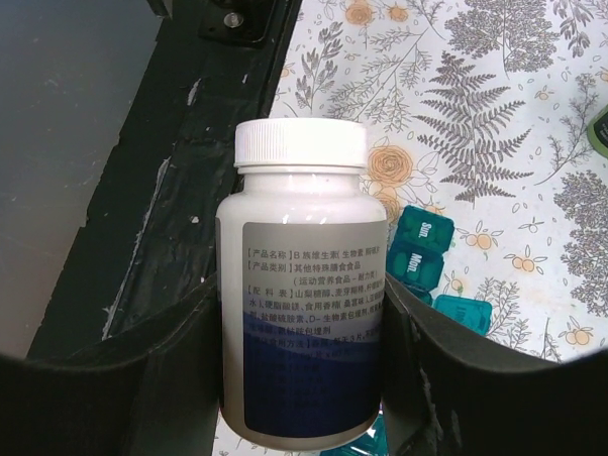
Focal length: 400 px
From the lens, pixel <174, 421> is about 7.9 cm away.
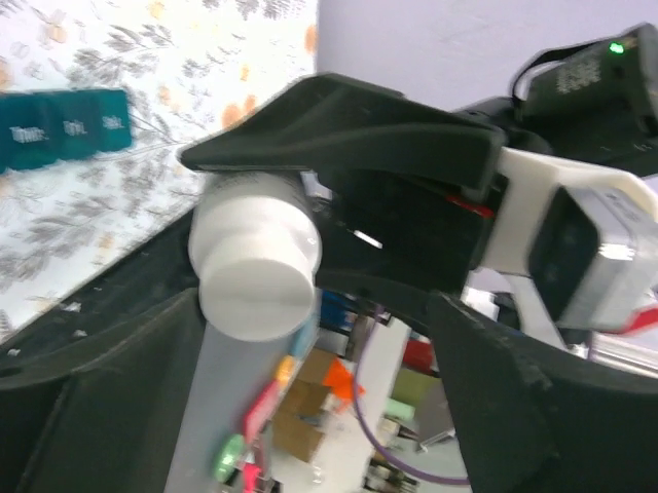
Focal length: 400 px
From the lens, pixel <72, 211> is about 28.1 cm away.
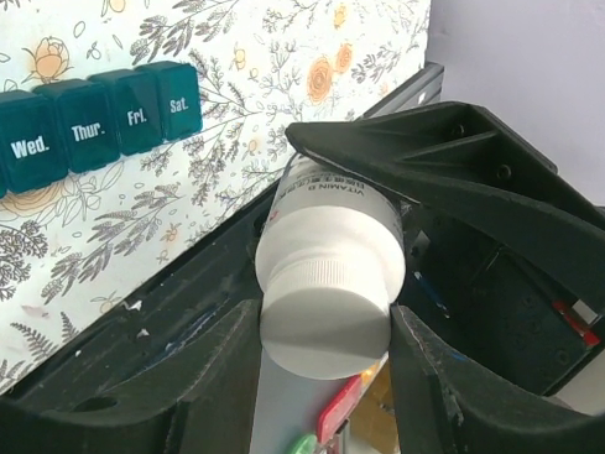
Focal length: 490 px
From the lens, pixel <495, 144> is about 18.3 cm away.
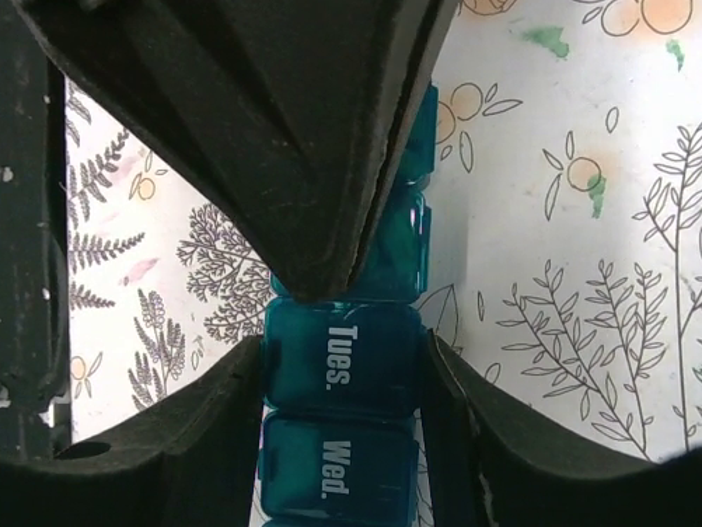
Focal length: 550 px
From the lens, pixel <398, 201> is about 13.2 cm away.
